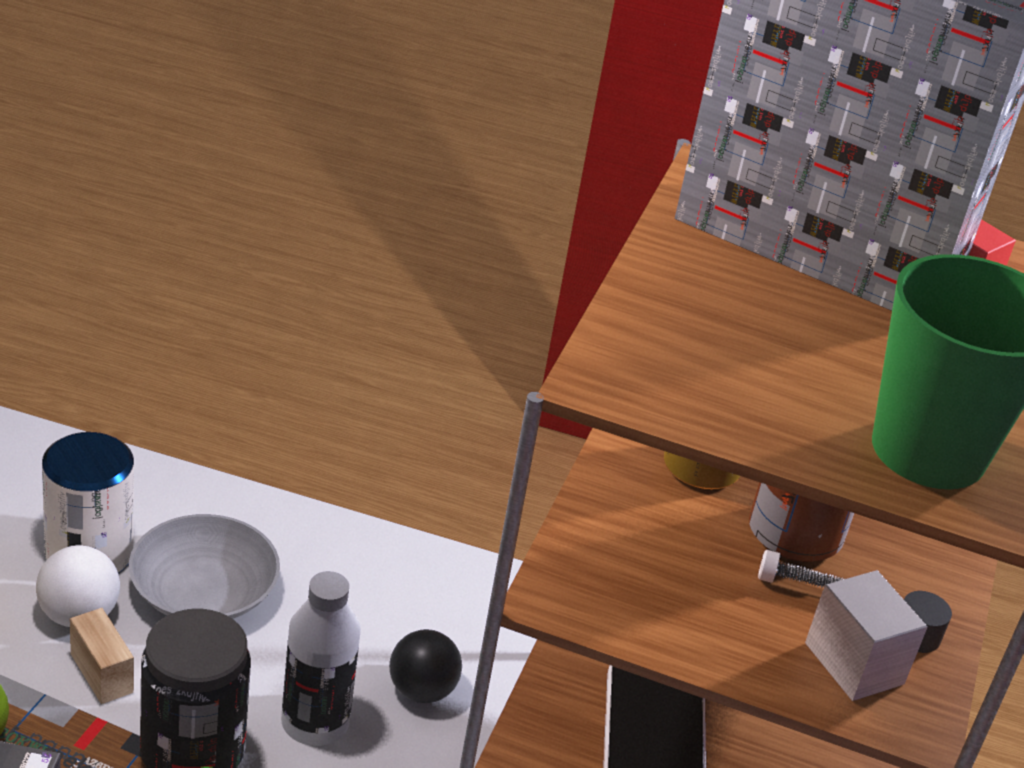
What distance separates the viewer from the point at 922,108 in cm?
97.6

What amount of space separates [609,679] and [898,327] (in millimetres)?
431

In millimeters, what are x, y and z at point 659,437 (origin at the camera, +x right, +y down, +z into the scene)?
(78, 28, 921)

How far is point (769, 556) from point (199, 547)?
61.1 cm

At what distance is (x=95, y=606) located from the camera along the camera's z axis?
139.9 cm

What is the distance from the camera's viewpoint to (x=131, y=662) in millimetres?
1362

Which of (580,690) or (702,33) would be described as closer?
(580,690)

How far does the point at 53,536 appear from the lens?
1450mm

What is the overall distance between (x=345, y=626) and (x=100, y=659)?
0.662ft

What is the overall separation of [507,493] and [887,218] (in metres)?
1.63

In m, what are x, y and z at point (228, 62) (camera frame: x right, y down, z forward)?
(-0.578, -0.655, 3.549)

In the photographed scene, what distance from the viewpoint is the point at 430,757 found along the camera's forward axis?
137.5cm

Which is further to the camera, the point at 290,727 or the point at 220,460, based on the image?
the point at 220,460

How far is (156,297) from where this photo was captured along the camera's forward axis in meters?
2.88

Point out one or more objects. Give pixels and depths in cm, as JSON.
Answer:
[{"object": "can", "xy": [89, 495], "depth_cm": 141.2}, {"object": "jar", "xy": [194, 691], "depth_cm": 125.3}]

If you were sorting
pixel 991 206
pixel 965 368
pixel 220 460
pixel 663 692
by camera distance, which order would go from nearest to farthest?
1. pixel 965 368
2. pixel 663 692
3. pixel 220 460
4. pixel 991 206

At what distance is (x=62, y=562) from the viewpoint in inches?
55.07

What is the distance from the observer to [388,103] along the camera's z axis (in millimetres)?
3506
